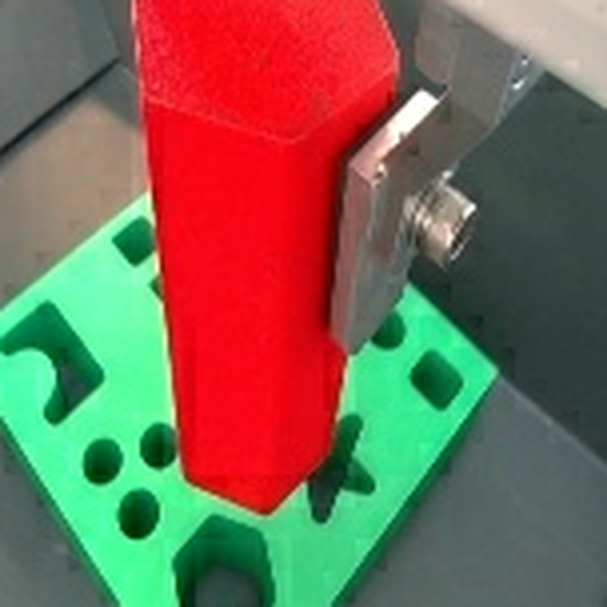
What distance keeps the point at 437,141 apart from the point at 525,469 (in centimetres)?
34.0

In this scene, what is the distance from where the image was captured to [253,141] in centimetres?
10.9

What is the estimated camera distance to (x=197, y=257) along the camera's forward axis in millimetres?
127

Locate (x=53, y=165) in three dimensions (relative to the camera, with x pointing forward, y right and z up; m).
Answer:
(0.496, -0.203, 0.085)

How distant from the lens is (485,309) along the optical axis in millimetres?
440

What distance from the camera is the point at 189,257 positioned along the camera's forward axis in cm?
12.7

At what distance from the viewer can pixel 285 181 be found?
0.112m

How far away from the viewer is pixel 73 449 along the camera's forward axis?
12.96 inches

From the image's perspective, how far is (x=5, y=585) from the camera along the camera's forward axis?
0.338m

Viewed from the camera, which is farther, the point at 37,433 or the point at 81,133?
the point at 81,133

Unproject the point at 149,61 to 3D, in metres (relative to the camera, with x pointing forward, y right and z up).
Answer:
(0.115, -0.029, 0.034)

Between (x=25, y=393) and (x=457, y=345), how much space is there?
25.8 centimetres

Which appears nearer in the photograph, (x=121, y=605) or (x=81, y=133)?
(x=121, y=605)

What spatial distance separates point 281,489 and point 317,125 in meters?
0.082

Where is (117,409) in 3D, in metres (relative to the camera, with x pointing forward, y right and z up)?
(0.344, -0.105, -0.045)

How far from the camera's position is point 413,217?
118mm

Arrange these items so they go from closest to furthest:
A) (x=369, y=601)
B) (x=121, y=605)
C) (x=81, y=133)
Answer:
(x=121, y=605), (x=369, y=601), (x=81, y=133)

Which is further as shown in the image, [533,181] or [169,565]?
[533,181]

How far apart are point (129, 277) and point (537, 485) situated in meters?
0.279

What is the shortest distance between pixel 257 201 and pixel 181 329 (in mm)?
36

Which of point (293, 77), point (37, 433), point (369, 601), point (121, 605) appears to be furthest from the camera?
point (369, 601)

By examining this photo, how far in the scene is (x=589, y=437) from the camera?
0.424m

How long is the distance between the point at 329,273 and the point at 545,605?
1.008 ft
